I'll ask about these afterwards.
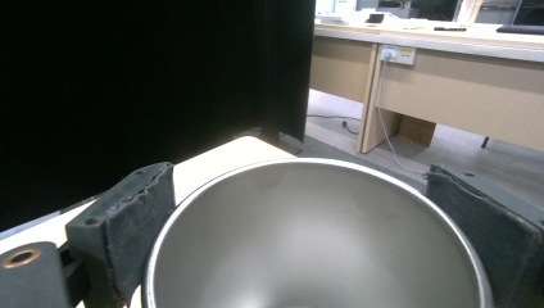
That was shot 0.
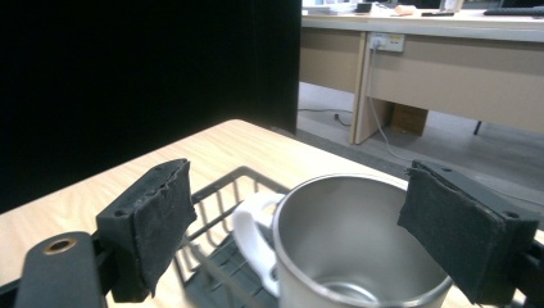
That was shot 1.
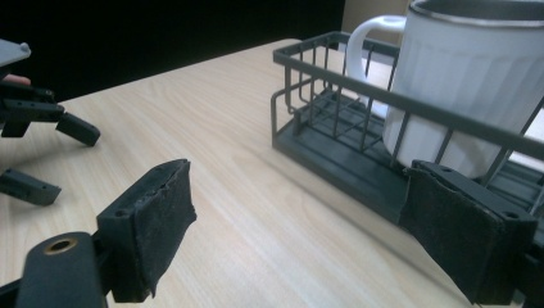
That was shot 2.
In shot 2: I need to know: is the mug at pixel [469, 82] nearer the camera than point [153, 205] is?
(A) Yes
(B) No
(B)
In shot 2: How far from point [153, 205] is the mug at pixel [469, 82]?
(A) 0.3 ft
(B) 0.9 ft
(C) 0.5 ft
(C)
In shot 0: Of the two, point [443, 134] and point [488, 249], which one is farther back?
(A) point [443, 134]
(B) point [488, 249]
(A)
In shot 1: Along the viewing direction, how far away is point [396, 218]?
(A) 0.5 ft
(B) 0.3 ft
(A)
